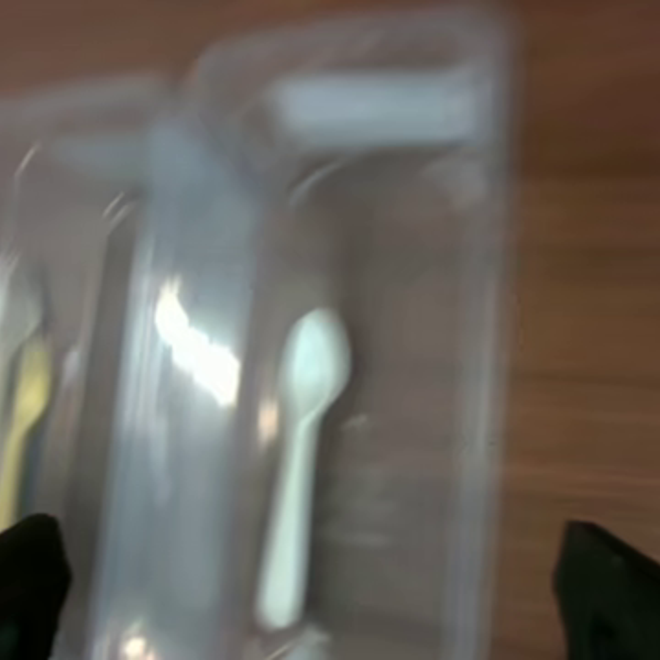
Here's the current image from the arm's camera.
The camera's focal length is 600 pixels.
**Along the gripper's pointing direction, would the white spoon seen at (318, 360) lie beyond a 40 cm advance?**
No.

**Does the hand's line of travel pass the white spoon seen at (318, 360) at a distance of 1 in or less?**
No.

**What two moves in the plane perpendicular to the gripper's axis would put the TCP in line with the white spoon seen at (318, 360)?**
Right 0.3 cm, then down 7.7 cm.

